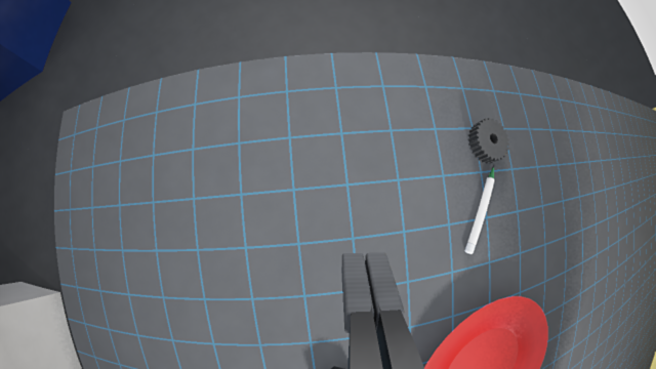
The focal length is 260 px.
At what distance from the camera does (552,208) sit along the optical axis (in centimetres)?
23.2

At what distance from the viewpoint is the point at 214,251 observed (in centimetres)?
20.7

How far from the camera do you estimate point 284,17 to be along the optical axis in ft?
2.96

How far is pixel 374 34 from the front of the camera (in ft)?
3.00

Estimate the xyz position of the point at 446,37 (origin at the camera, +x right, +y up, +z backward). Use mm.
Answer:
(509, 633, -937)

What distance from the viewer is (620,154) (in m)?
0.26

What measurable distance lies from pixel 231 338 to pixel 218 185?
139mm

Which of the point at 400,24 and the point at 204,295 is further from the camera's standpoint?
the point at 400,24

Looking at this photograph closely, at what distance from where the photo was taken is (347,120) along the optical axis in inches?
8.99

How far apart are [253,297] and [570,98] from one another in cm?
47.5

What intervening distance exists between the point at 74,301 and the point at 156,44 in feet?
3.60

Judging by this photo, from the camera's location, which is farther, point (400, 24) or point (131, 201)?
point (400, 24)

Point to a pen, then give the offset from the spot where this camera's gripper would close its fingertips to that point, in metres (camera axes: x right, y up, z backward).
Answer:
(481, 212), offset (0.128, 0.008, -0.105)

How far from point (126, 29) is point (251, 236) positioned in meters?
1.39

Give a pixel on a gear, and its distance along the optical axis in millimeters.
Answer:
(483,141), 217 millimeters

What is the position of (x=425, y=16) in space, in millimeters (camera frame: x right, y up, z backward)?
(431, 737, -946)

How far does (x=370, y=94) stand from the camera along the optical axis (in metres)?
0.23

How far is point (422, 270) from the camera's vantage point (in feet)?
0.71
